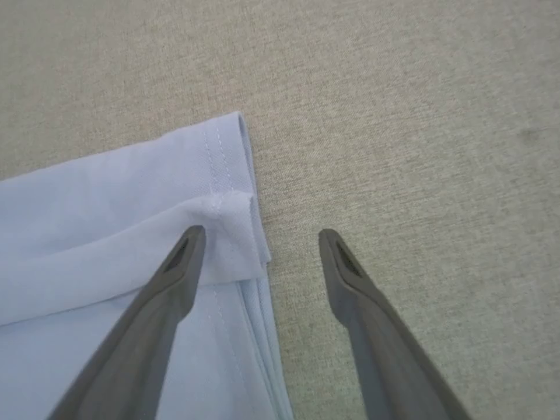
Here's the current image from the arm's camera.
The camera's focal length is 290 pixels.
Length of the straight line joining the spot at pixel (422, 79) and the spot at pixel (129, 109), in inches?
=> The distance is about 6.1 in.
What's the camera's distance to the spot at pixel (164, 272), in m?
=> Estimated at 0.081 m.
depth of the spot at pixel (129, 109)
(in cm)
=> It's about 15.7 cm away.
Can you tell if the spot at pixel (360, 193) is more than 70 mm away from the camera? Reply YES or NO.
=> YES
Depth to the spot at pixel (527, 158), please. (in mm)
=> It's 133 mm away.
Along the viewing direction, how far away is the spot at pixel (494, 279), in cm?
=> About 12.4 cm.
